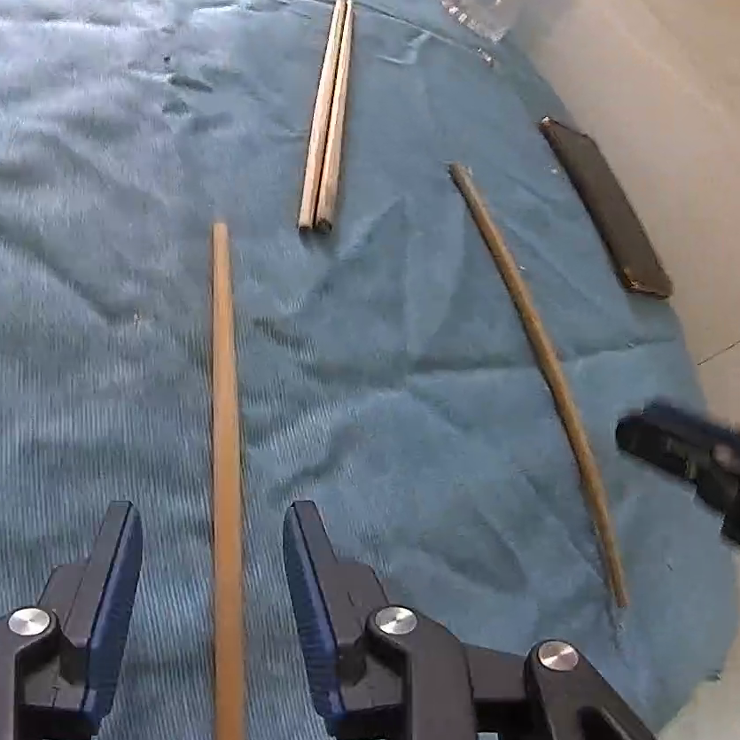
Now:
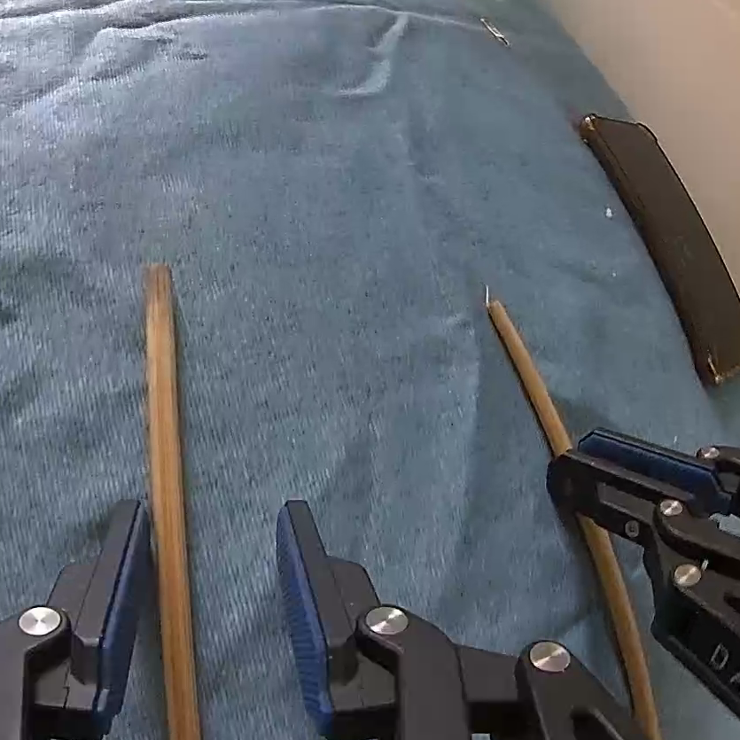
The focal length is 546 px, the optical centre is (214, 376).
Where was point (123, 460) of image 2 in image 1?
[276, 164]
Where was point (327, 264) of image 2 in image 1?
[379, 125]
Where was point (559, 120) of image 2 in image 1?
[526, 118]
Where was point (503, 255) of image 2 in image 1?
[479, 159]
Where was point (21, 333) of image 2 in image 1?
[217, 98]
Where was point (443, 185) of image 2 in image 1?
[444, 117]
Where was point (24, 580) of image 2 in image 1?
[217, 199]
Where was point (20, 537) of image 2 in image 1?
[216, 179]
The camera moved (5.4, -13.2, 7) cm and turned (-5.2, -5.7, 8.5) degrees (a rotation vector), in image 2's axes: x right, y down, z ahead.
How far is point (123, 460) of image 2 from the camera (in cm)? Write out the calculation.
Same point in image 1: (276, 164)
Lens distortion: too large to triangulate
Estimated depth ≈ 13.2 cm
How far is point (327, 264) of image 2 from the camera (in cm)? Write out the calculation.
Same point in image 1: (379, 125)
Lens distortion: too large to triangulate
Estimated depth ≈ 16.2 cm
